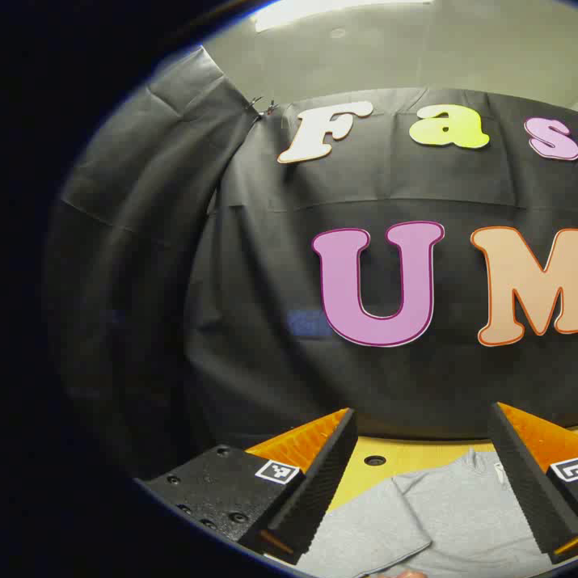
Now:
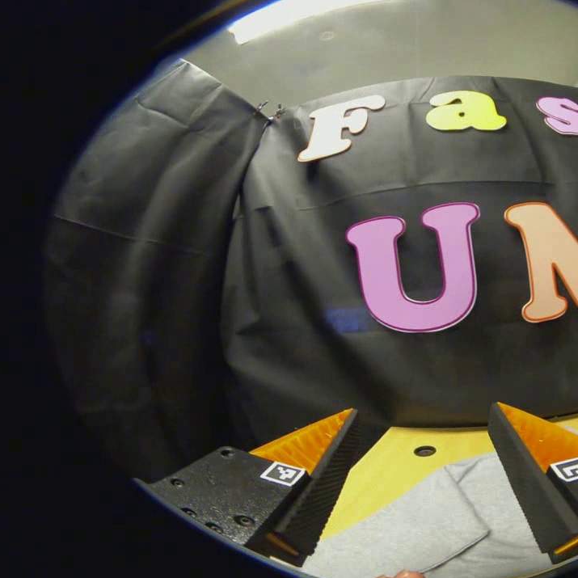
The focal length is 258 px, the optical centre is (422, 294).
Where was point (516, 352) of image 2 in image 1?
[469, 372]
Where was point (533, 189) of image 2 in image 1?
[505, 212]
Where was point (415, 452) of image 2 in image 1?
[365, 461]
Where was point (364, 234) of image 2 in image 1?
[329, 243]
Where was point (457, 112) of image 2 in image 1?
[442, 127]
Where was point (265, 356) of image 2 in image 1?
[224, 356]
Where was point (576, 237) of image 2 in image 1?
[541, 264]
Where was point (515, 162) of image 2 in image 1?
[491, 183]
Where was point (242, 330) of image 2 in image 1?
[203, 326]
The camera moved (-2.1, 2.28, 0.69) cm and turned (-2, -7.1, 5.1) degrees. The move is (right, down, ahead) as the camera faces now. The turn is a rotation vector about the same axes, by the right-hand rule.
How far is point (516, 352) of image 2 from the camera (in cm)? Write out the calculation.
Same point in image 1: (469, 372)
Lens distortion: too large to triangulate
Estimated depth ≈ 54.3 cm
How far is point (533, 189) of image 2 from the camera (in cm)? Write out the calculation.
Same point in image 1: (505, 212)
Lens distortion: too large to triangulate
Estimated depth ≈ 56.0 cm
